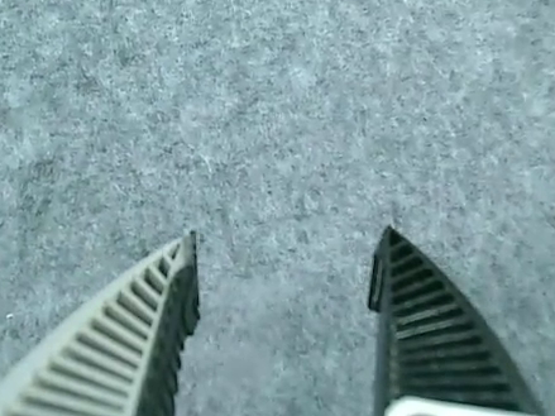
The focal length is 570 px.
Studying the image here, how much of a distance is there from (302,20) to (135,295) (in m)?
0.124

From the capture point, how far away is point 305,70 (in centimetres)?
19.5

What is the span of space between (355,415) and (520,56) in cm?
13.3

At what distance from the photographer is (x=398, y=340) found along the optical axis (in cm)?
9.8

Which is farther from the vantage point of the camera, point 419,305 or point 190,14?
point 190,14

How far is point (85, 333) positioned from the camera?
97 mm

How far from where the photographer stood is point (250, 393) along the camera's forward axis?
181 millimetres

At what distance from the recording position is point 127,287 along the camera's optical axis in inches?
4.30

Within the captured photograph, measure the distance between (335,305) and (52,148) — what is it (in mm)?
106

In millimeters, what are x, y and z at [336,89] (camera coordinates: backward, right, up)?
(-195, 20, 41)

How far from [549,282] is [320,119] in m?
0.092

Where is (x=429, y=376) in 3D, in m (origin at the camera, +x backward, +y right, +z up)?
(-0.090, 0.023, -0.026)

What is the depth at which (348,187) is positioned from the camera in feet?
0.628

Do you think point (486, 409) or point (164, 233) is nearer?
point (486, 409)

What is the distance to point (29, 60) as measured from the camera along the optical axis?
190 mm

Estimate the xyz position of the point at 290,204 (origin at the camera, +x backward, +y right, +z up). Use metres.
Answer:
(-0.189, 0.004, 0.001)

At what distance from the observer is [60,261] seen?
0.600 ft

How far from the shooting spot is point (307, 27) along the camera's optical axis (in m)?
0.197

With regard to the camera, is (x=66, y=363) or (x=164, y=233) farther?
(x=164, y=233)

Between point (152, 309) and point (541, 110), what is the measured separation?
0.155 m
